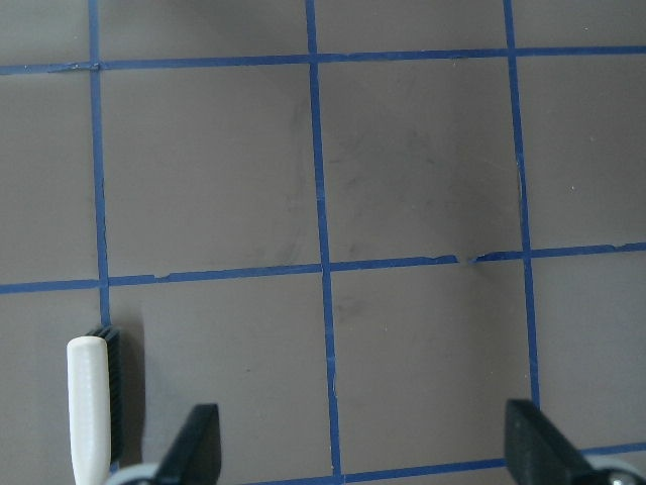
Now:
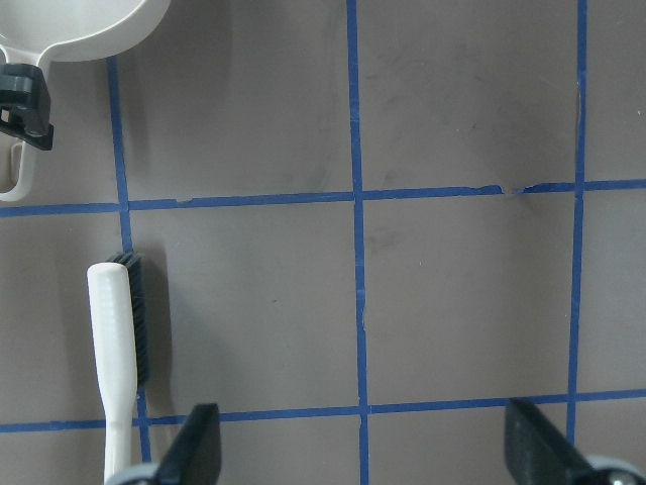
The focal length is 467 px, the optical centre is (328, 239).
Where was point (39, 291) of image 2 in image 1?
[16, 367]
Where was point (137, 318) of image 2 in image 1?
[113, 392]
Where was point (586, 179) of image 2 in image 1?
[532, 247]
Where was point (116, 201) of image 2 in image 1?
[97, 277]
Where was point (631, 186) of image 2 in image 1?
[573, 253]
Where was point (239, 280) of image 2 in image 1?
[214, 351]
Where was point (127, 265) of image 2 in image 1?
[106, 338]
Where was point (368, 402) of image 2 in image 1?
[342, 471]
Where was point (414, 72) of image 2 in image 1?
[372, 156]
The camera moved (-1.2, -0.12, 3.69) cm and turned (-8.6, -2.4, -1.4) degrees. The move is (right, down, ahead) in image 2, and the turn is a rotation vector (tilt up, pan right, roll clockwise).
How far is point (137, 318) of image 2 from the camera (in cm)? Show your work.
Match in image 1: (113, 392)
Lens distortion: small
Corrected for the turn = (113, 392) rotated by (8.6, 2.4, 1.4) degrees = (141, 311)
Disparity in y = 311 - 318 = -7 px, too small to triangulate
Estimated depth ≈ 47.9 cm
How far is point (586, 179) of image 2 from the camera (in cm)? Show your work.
Match in image 1: (532, 247)
Lens distortion: small
Corrected for the turn = (532, 247) rotated by (8.6, 2.4, 1.4) degrees = (558, 181)
Disparity in x = 558 - 586 = -28 px
Pixels from centre = 558 - 328 = 230 px
Depth = (focal length * move right - pixels from centre * move ahead) / disparity = (467 * (-1.2) - 230 * 3.69) / (-28) = (-560.4 - 848.7) / (-28) = -1409.1 / (-28) = 50.3 cm
